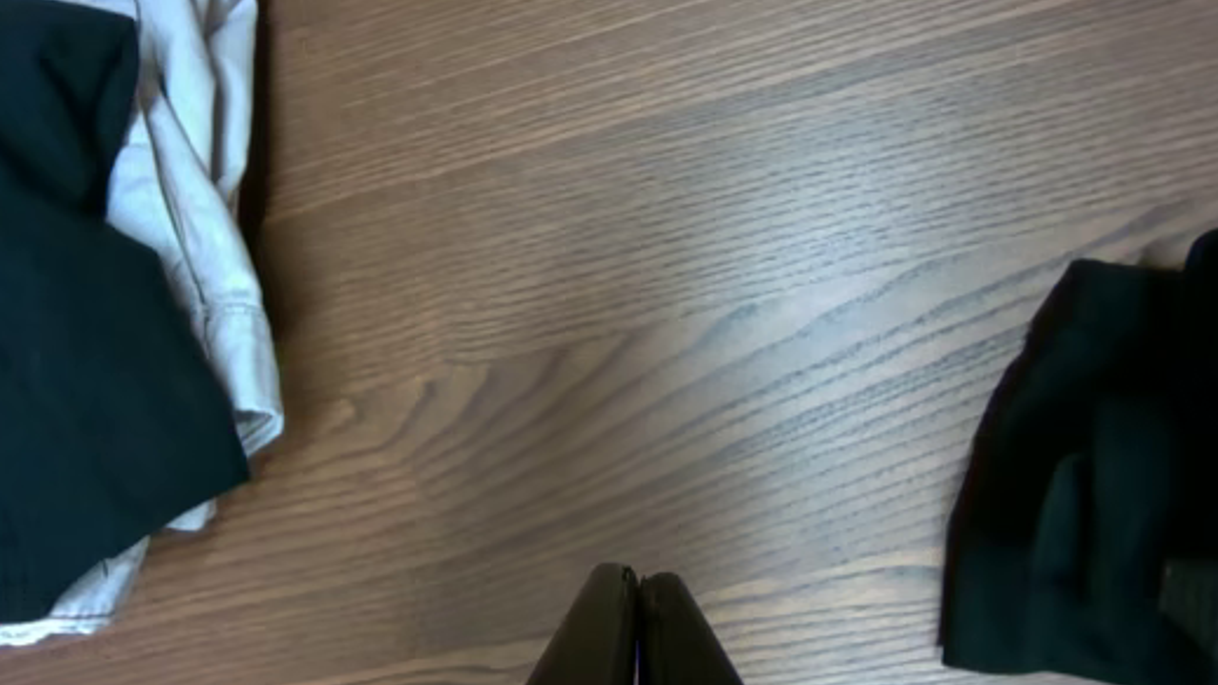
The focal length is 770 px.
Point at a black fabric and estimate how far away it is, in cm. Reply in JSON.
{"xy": [64, 444], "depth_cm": 22.8}
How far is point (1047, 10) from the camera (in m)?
0.326
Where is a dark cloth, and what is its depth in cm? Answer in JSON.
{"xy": [1186, 437], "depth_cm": 29.2}
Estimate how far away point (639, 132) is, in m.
0.339
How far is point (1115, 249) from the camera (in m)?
0.322
